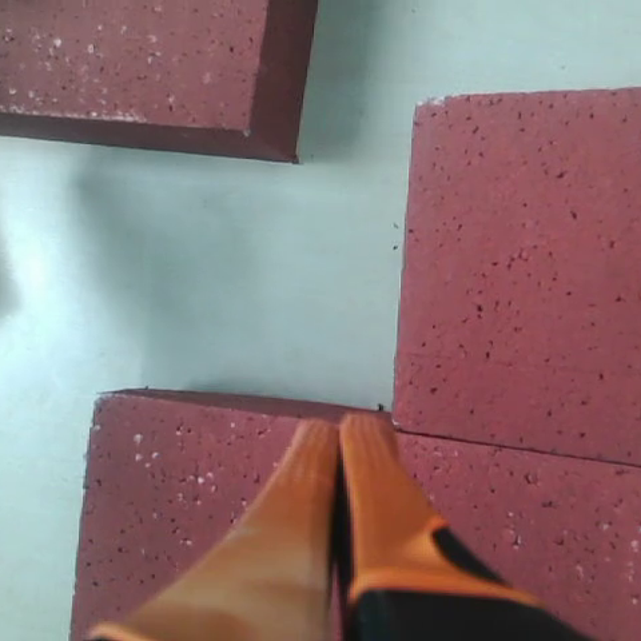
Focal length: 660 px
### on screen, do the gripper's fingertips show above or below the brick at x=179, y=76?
Below

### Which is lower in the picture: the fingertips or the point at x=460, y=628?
The point at x=460, y=628

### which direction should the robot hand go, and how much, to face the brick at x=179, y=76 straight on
6.0 centimeters to the left, then 6.1 centimeters up

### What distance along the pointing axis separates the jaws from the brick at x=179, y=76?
Approx. 16.0 centimeters

